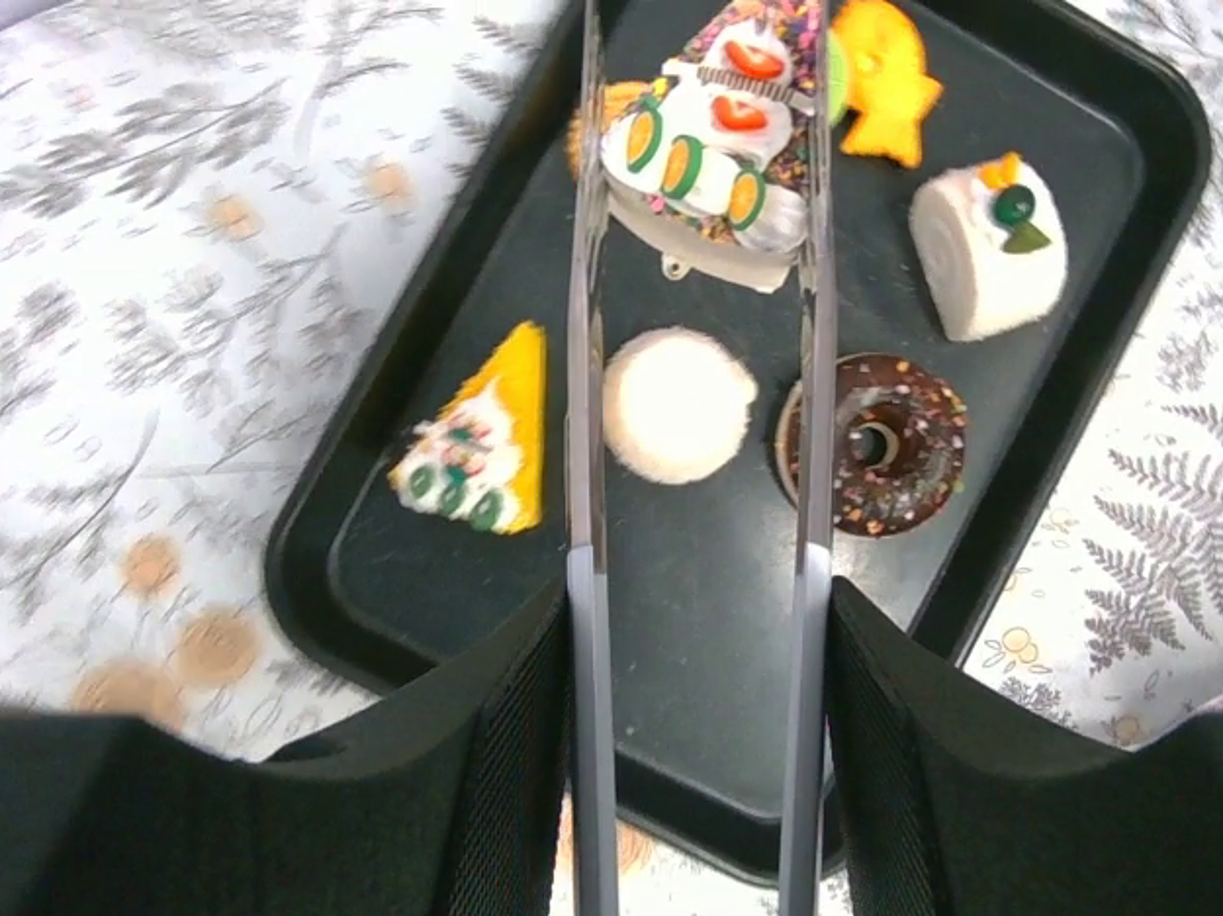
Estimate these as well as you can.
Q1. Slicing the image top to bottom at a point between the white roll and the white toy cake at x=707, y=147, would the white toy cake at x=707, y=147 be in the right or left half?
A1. Left.

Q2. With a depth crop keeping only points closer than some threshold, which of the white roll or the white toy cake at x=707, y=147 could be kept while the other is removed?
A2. The white toy cake.

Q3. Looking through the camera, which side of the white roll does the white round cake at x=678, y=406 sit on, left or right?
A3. Left.

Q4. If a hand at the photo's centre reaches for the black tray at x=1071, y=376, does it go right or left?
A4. Right.

